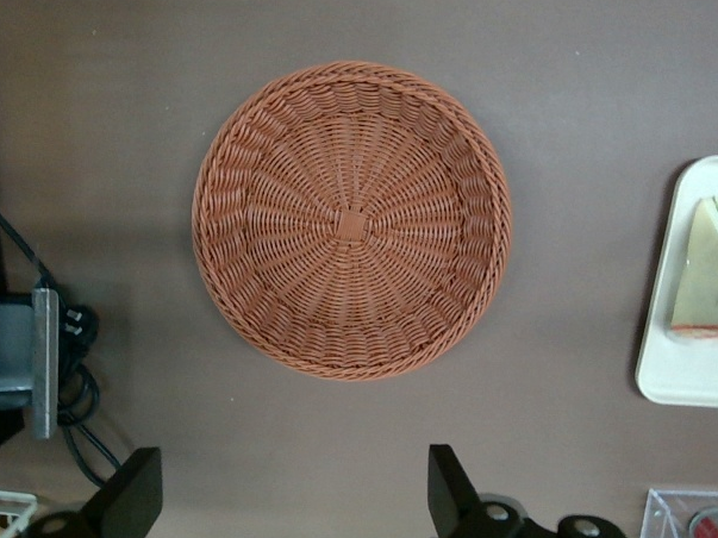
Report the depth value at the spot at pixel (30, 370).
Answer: 460 mm.
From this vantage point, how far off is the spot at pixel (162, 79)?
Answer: 450 mm.
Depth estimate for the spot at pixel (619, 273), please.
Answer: 485 mm.
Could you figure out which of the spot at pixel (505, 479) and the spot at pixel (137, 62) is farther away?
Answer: The spot at pixel (505, 479).
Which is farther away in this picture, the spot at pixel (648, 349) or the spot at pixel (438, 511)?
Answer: The spot at pixel (648, 349).
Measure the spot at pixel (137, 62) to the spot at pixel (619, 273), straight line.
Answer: 534 mm.
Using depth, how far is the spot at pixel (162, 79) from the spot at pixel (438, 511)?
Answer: 461 mm.
